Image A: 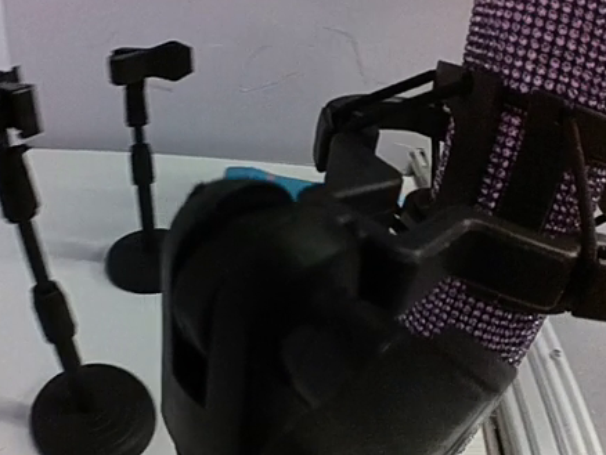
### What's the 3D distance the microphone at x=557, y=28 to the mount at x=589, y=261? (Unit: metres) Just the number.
0.047

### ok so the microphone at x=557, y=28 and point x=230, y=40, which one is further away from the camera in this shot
point x=230, y=40

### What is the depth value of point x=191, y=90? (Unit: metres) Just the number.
0.769

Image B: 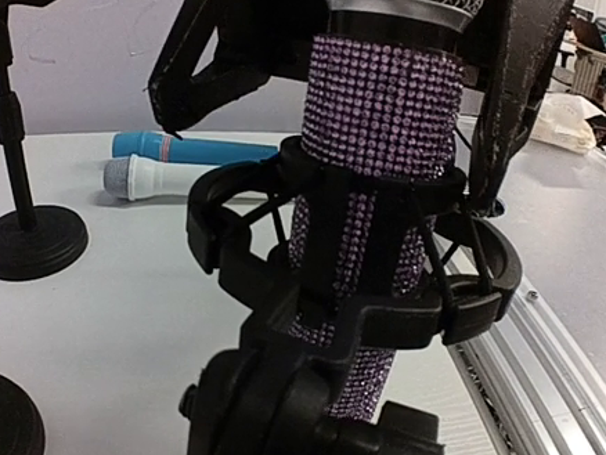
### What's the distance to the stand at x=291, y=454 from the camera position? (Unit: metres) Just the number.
0.059

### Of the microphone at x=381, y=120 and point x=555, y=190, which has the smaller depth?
microphone at x=381, y=120

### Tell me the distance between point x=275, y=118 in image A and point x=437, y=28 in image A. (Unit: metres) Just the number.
0.318

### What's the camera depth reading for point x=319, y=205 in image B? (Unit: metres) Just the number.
0.104

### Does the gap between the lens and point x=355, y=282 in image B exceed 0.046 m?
Yes

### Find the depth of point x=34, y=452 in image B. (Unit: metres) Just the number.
0.216

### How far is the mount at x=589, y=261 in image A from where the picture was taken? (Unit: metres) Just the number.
0.080

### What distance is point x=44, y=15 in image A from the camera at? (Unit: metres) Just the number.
0.685

